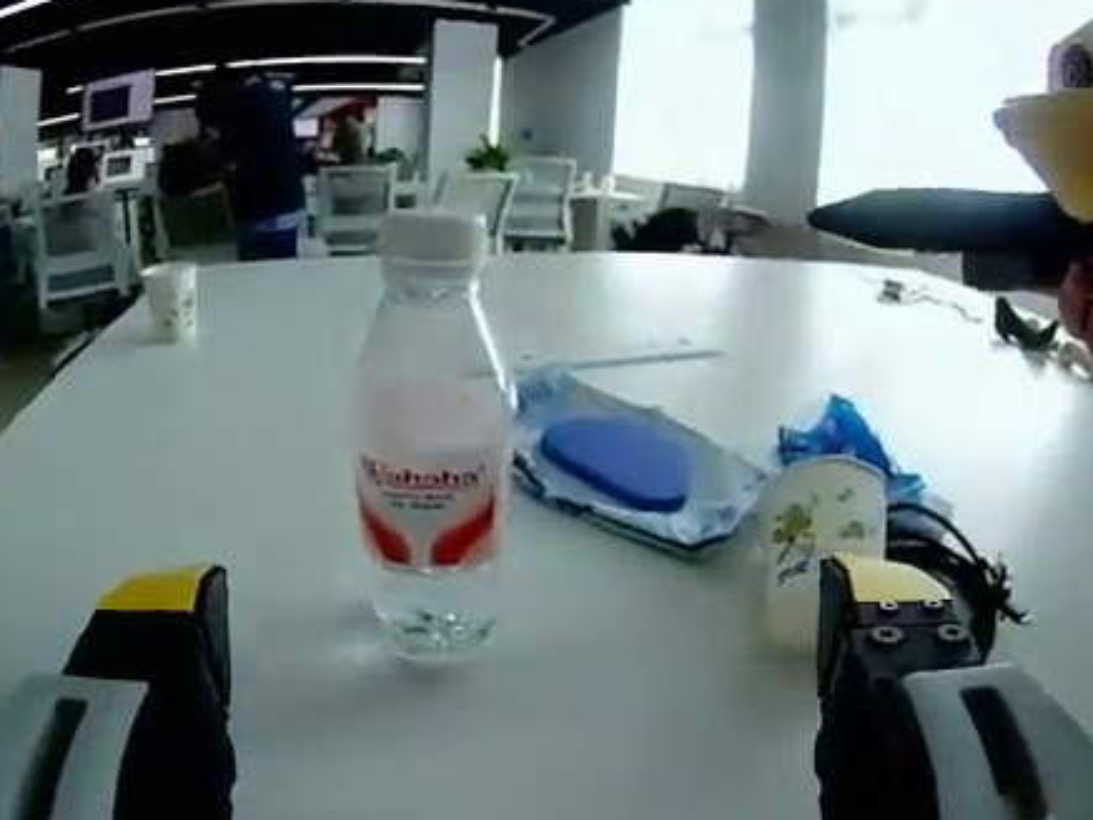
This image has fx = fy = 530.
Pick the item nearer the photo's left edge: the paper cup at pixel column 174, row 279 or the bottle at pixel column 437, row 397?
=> the paper cup
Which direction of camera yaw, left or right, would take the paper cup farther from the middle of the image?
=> right
